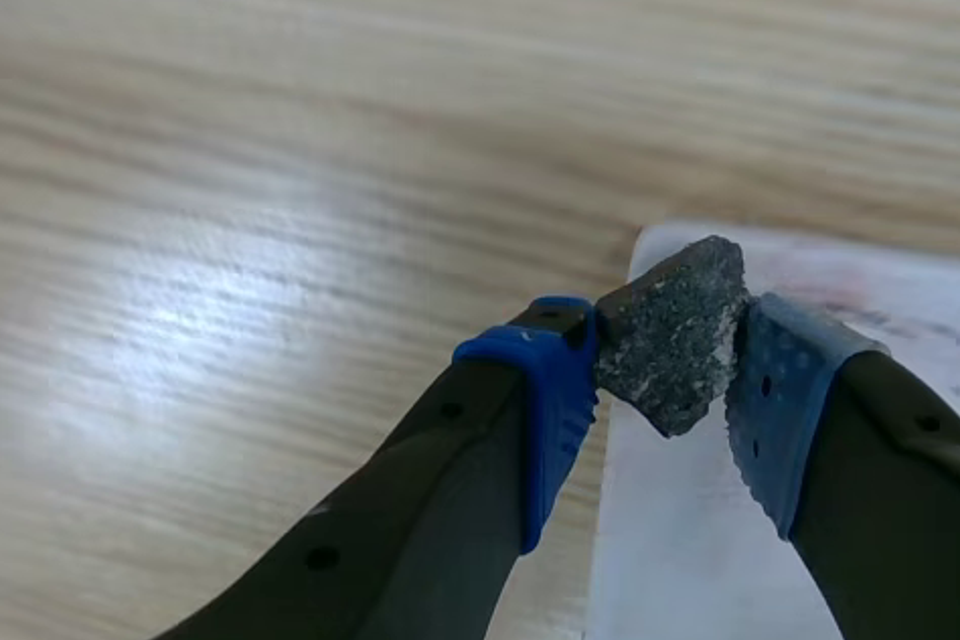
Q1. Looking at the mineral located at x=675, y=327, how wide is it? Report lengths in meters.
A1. 0.023 meters.

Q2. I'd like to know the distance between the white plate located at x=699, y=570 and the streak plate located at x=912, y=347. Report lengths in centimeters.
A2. 5.7 centimeters.

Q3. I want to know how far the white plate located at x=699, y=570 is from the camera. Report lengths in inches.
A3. 5.9 inches.

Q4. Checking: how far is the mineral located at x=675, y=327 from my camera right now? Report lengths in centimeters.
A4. 13.0 centimeters.

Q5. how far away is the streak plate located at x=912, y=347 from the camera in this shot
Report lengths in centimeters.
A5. 13.2 centimeters.

